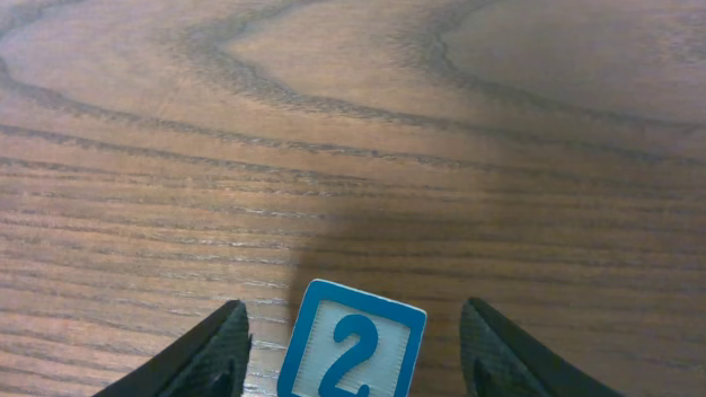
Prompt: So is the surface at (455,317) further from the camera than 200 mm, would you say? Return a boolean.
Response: false

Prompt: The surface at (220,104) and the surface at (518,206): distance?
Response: around 11.5 cm

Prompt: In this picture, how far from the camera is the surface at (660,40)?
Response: around 13.1 cm

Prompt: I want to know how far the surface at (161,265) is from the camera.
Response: around 12.6 cm

